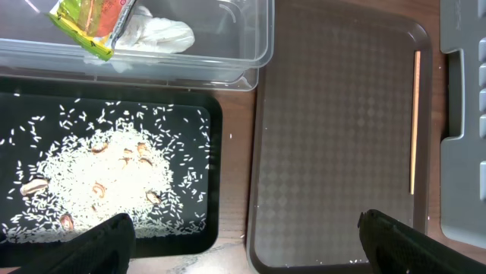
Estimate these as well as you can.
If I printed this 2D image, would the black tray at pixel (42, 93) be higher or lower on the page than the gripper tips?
higher

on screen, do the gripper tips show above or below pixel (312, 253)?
above

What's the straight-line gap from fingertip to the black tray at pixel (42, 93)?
312 millimeters

